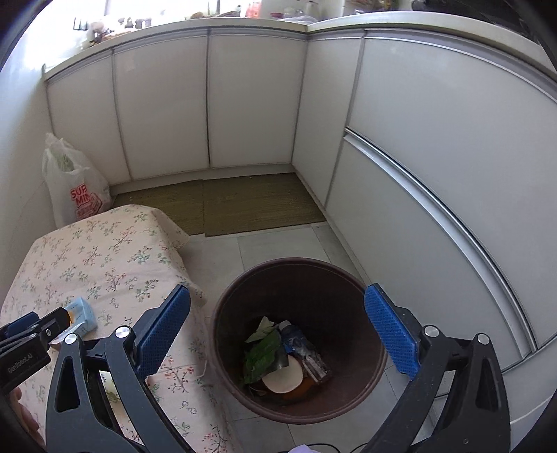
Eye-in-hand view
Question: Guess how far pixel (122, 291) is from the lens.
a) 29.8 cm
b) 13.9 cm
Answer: a) 29.8 cm

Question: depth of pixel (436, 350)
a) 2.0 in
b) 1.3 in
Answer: a) 2.0 in

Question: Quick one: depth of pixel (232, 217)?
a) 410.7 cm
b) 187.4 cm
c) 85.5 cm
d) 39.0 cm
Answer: c) 85.5 cm

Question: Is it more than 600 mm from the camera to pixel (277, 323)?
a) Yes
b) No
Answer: b) No

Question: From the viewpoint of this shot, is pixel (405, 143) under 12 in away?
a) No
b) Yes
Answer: a) No

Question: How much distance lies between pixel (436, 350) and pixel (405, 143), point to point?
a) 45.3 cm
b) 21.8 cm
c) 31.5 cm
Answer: a) 45.3 cm

